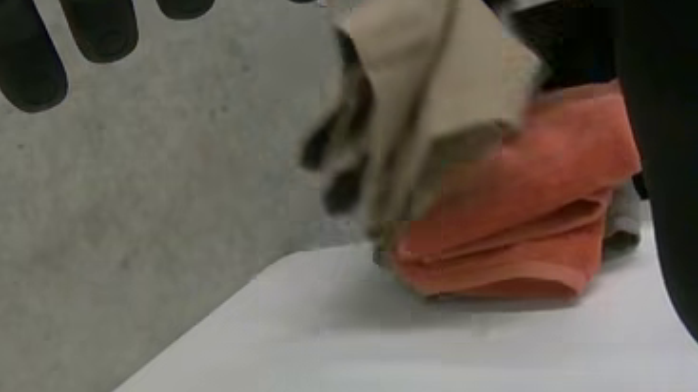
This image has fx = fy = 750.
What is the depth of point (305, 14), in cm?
108.4
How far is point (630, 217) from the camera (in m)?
0.63
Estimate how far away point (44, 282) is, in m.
0.73
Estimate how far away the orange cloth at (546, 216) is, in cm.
58.7
